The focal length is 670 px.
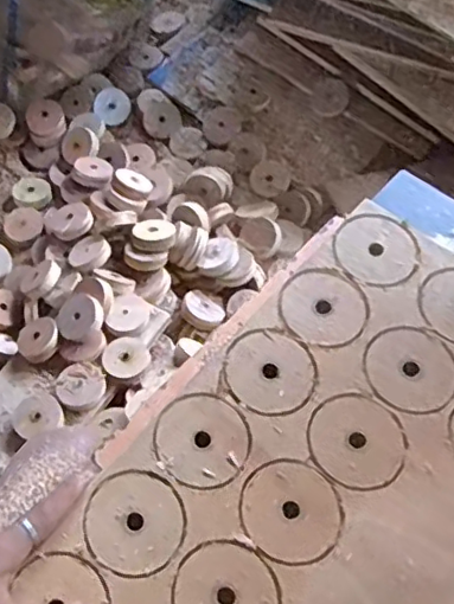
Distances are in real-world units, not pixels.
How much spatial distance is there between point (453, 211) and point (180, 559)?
0.372 meters

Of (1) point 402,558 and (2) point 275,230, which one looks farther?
(2) point 275,230

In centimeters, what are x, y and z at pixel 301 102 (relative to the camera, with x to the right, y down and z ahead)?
(12.6, -35.3, 121.8)

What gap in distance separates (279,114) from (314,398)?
2.731ft

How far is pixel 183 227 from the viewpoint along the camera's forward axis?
1.002 meters

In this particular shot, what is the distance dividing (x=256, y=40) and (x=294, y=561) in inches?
41.96

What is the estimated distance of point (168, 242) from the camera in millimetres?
991

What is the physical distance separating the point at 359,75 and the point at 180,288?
52.5cm

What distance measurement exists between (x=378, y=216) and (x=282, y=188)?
597mm

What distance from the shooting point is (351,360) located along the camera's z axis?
494 millimetres

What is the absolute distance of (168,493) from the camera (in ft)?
1.423

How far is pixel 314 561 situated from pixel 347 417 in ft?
0.327

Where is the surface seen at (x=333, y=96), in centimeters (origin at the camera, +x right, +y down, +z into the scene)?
(18.2, -36.4, 122.6)

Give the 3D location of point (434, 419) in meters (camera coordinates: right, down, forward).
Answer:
(0.138, 0.081, 0.478)

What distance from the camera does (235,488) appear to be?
44.0 cm

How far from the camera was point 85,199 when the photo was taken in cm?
105.8

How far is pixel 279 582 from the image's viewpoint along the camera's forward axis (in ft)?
1.360

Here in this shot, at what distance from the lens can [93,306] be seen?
2.929ft

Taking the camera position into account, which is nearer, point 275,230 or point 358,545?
point 358,545

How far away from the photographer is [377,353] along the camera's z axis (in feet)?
1.634
